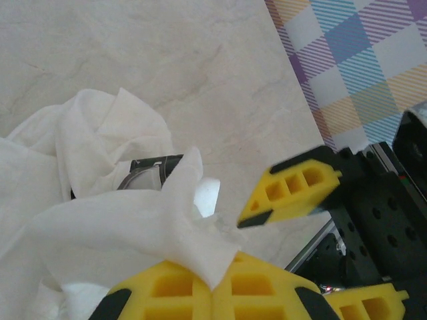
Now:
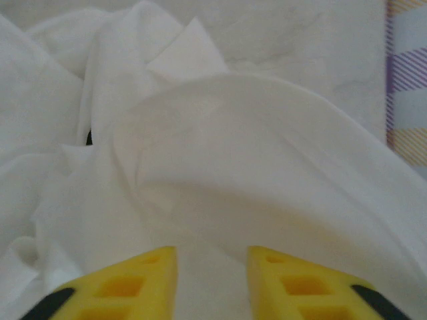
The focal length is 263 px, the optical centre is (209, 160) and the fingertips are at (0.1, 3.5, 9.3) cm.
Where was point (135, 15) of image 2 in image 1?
[79, 100]
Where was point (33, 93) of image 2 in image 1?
[24, 177]
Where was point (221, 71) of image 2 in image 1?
[152, 117]
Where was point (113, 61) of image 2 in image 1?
[73, 138]
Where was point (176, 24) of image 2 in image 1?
[109, 96]
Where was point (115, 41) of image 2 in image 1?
[70, 125]
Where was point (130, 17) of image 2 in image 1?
[76, 103]
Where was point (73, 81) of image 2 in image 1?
[49, 159]
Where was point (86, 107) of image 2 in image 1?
[63, 174]
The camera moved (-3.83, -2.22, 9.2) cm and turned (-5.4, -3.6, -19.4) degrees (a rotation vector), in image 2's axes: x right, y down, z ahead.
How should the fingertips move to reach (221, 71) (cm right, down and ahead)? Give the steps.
In image 1: (152, 117)
Lens distortion: small
Corrected for the turn = (152, 117) rotated by (5.4, 3.6, 19.4) degrees = (190, 78)
Shift in x = 190 - 221 = -31 px
Pixels from centre = 190 - 209 = -19 px
Depth = (focal length × move right - pixels from centre × move ahead) / shift = (263 × (-3.83) - (-19) × 9.2) / (-31) = (-1007.29 - (-174.8)) / (-31) = -832.49 / (-31) = 26.9 cm
Right of the camera = (x - centre x) × depth / focal length = (221 - 209) × 26.9 / 263 = 1.2 cm
Down from the camera = (y - centre y) × depth / focal length = (71 - 160) × 26.9 / 263 = -9.1 cm
Offset = (right, down, depth) - fingertips = (1.2, -9.1, 26.9) - (0.1, 3.5, 9.3) = (1.1, -12.6, 17.6) cm
Would closing now pinch that exact spot? no
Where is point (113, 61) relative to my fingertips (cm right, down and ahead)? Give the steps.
In image 1: (73, 138)
Lens distortion: small
Corrected for the turn = (73, 138) rotated by (5.4, 3.6, 19.4) degrees = (109, 73)
Shift in y = 73 - 61 = 12 px
Pixels from centre = 73 - 160 = -87 px
Depth = (focal length × move down - pixels from centre × move ahead) / shift = (263 × (-2.22) - (-87) × 9.2) / 12 = (-583.86 - (-800.4)) / 12 = 216.54 / 12 = 18.0 cm
Right of the camera = (x - centre x) × depth / focal length = (113 - 209) × 18.0 / 263 = -6.6 cm
Down from the camera = (y - centre y) × depth / focal length = (61 - 160) × 18.0 / 263 = -6.8 cm
Offset = (right, down, depth) - fingertips = (-6.6, -6.8, 18.0) - (0.1, 3.5, 9.3) = (-6.7, -10.3, 8.7) cm
Would closing now pinch that exact spot? no
